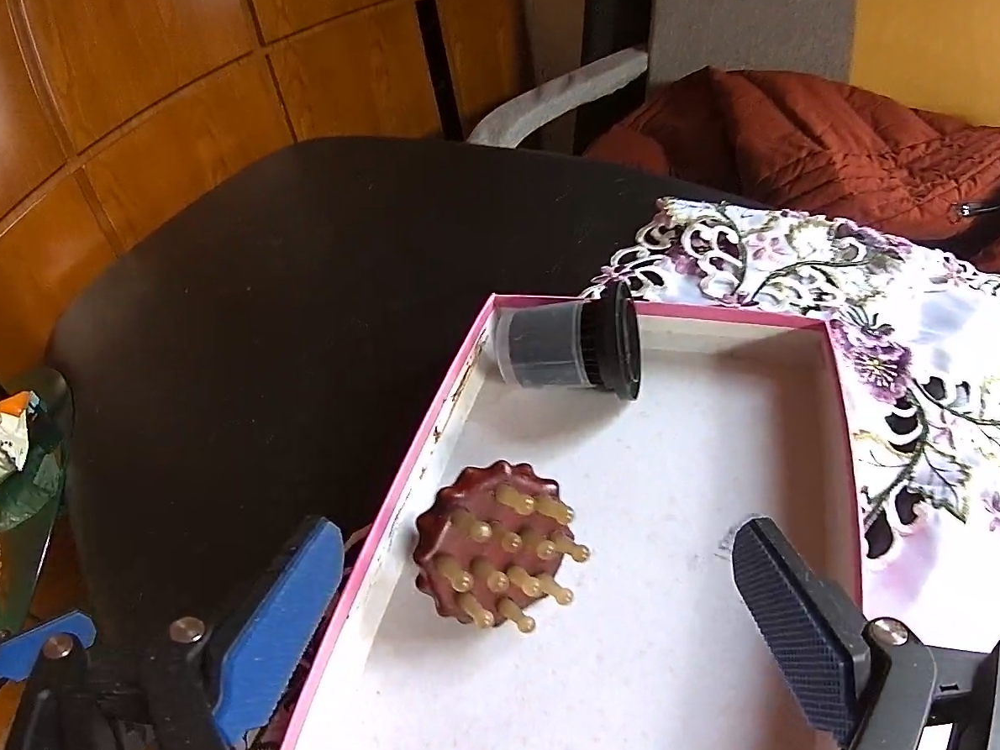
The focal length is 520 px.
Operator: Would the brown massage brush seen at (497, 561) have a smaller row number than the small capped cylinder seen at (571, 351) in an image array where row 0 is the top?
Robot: no
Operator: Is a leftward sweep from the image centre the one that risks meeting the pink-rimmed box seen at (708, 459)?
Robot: no
